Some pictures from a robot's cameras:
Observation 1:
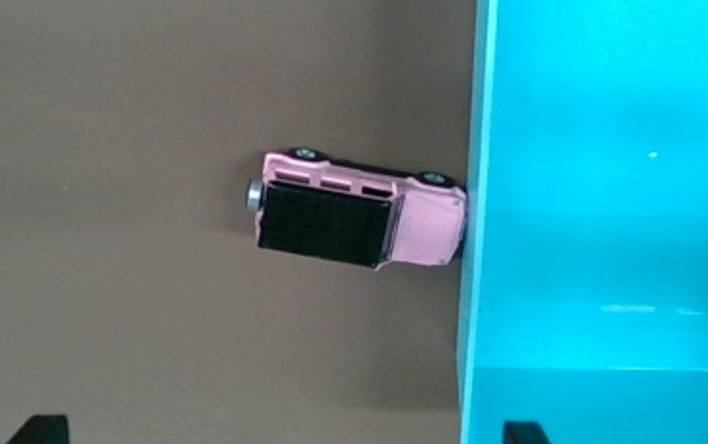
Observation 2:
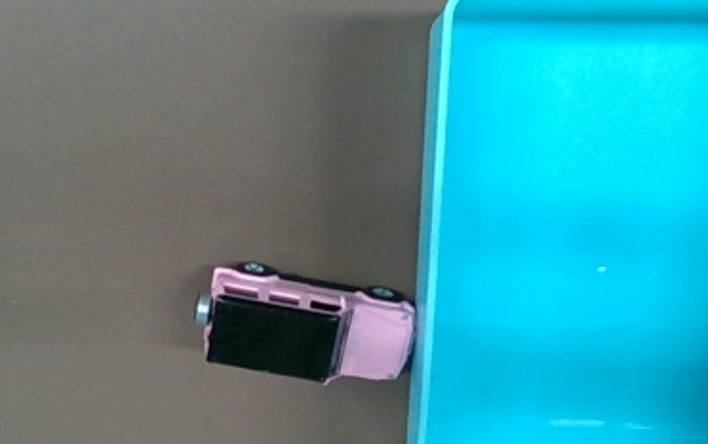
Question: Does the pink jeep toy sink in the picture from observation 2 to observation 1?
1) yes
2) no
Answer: 2

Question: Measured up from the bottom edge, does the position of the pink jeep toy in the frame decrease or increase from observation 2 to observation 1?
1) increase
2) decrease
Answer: 1

